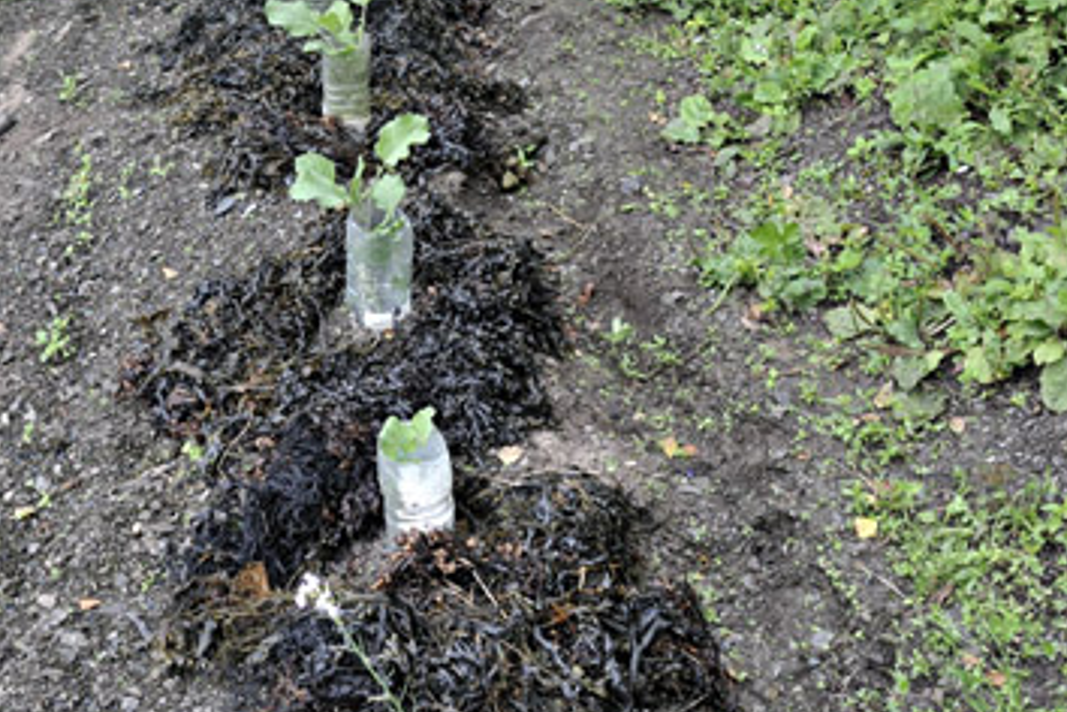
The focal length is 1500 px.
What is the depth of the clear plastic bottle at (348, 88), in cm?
394.9
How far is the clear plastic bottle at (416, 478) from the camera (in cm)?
267.1
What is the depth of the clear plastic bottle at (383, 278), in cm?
322.3
